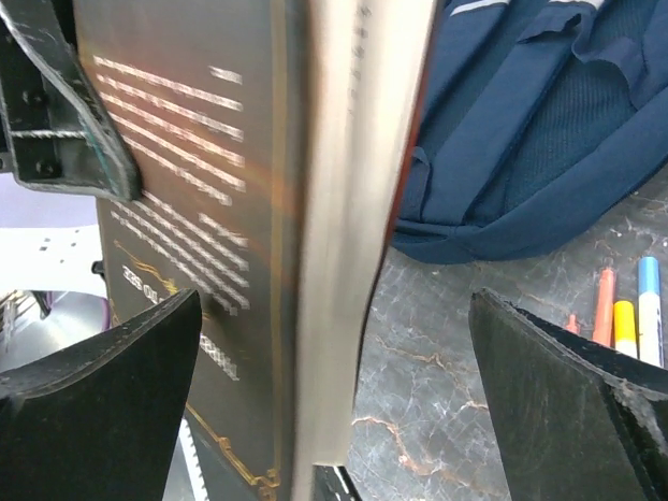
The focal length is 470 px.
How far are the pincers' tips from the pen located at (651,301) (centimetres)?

28.1

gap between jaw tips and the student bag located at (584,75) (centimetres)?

31.4

